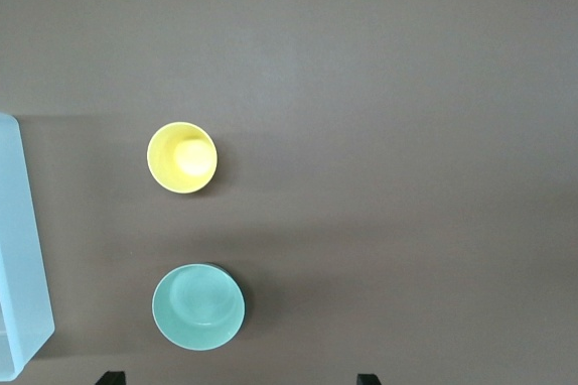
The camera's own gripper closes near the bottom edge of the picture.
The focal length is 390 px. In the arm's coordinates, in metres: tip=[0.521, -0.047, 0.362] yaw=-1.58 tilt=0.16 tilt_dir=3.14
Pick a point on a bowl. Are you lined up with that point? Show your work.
Bowl: pixel (198, 306)
Going straight down, the gripper lands at: (259, 210)
Offset right in the picture ~ -0.090 m
Offset up in the picture ~ -0.137 m
Picture right, in the arm's axes = (cos(yaw), sin(yaw)) = (cos(-1.58), sin(-1.58)) = (-0.009, -1.000)
Picture up, in the arm's axes = (-sin(yaw), cos(yaw)) = (1.000, -0.009)
Move = offset right * picture right + offset up * picture up = -0.090 * (-0.009, -1.000) + (-0.137) * (1.000, -0.009) = (-0.136, 0.091) m
Target = tip + move = (0.521, -0.047) + (-0.136, 0.091) = (0.385, 0.044) m
Distance to move = sqrt((-0.136)**2 + 0.091**2) = 0.164 m
Lined up (within 0.02 m)? 0.164 >= 0.02, so no
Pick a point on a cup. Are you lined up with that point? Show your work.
Cup: pixel (183, 159)
Going straight down, the gripper lands at: (259, 210)
Offset right in the picture ~ -0.096 m
Offset up in the picture ~ 0.069 m
Picture right, in the arm's axes = (cos(yaw), sin(yaw)) = (cos(-1.58), sin(-1.58)) = (-0.009, -1.000)
Picture up, in the arm's axes = (-sin(yaw), cos(yaw)) = (1.000, -0.009)
Move = offset right * picture right + offset up * picture up = -0.096 * (-0.009, -1.000) + 0.069 * (1.000, -0.009) = (0.070, 0.095) m
Target = tip + move = (0.521, -0.047) + (0.070, 0.095) = (0.591, 0.048) m
Distance to move = sqrt(0.070**2 + 0.095**2) = 0.118 m
Lined up (within 0.02 m)? 0.118 >= 0.02, so no
